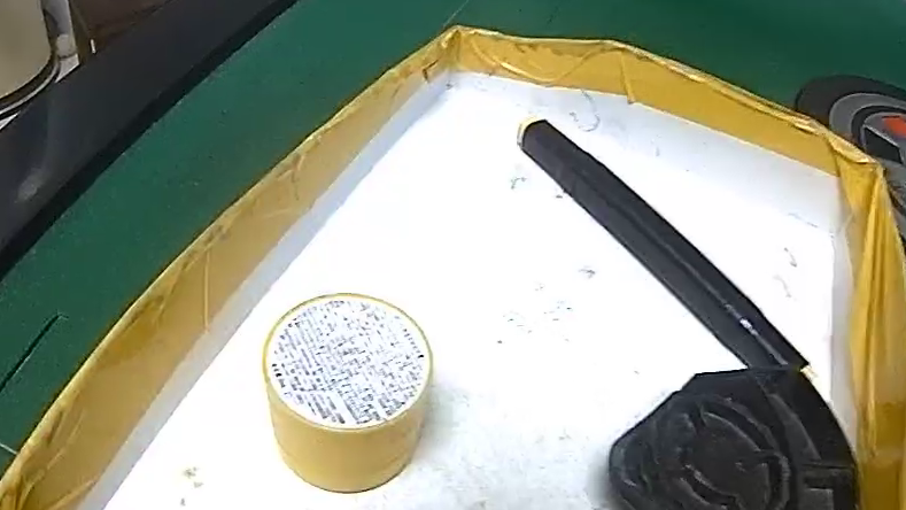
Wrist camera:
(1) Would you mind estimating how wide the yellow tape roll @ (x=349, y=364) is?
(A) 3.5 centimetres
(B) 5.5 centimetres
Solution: A
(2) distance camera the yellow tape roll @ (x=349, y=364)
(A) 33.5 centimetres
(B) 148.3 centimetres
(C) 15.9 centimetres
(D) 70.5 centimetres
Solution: C
